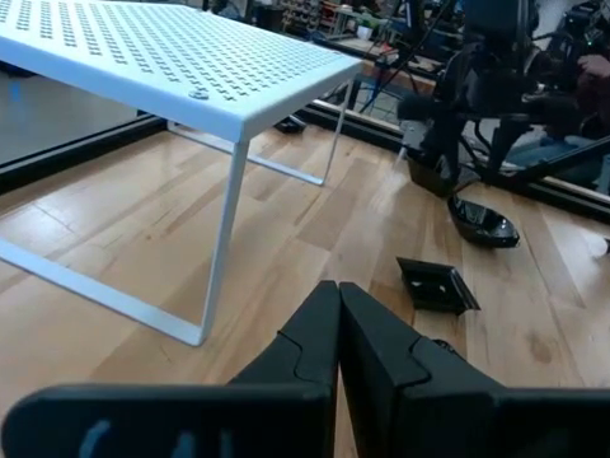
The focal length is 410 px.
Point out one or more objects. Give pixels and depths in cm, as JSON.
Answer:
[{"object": "white stand", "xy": [139, 57], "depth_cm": 22.9}]

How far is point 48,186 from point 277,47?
243mm

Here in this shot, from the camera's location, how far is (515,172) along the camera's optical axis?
68.1cm

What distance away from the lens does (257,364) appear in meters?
0.064

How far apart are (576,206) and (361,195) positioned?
39.9 cm

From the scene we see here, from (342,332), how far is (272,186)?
40.9 cm

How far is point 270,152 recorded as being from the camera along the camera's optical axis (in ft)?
1.894

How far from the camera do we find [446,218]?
0.532m

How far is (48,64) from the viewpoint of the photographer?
0.202 metres

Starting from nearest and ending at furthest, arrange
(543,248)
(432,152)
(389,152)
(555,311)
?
(555,311) → (543,248) → (432,152) → (389,152)

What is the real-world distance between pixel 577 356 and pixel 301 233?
26.6 cm

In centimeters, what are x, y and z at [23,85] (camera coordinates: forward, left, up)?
(277.8, 191.2, 97.2)

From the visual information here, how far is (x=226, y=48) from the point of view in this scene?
316mm

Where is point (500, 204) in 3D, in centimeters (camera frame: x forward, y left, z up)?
(62.3, -29.6, 3.8)

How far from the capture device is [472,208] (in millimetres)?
535

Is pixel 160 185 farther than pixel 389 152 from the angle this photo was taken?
No

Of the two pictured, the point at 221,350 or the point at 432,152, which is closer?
the point at 221,350

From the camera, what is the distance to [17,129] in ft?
7.378
